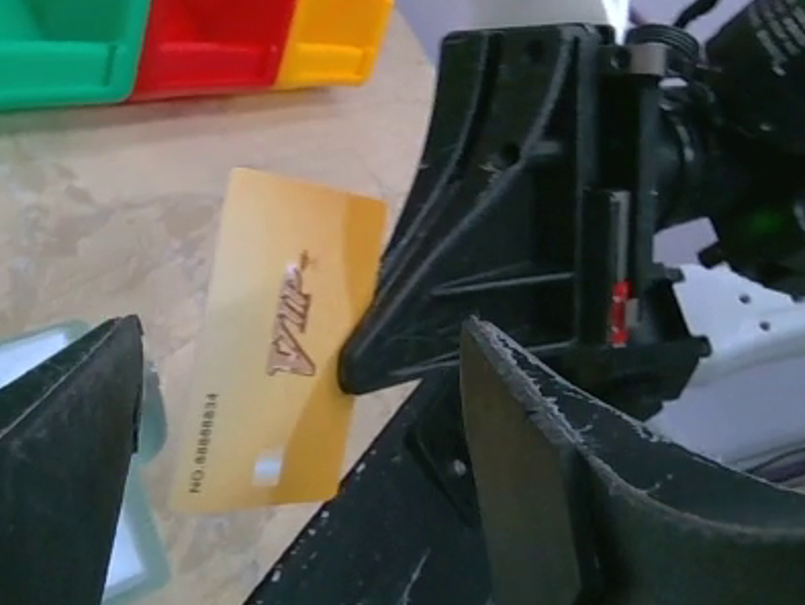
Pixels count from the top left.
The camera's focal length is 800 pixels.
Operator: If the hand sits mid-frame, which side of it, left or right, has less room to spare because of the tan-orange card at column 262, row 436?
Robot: Left
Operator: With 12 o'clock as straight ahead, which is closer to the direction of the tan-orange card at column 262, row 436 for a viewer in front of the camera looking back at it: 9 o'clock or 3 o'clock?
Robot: 3 o'clock
